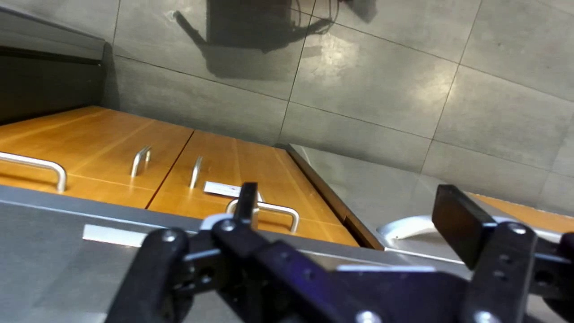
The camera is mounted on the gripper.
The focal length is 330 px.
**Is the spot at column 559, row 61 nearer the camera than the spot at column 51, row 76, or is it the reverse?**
The spot at column 51, row 76

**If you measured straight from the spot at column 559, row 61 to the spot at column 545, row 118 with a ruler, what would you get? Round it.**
22cm

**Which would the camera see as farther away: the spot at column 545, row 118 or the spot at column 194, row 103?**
The spot at column 545, row 118

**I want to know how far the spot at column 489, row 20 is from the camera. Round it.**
121cm

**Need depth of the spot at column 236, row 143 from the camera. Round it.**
100cm

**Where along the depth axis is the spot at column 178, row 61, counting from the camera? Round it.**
107cm

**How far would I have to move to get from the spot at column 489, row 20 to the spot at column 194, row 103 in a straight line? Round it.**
111cm

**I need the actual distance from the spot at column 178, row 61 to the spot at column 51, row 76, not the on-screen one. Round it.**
40cm

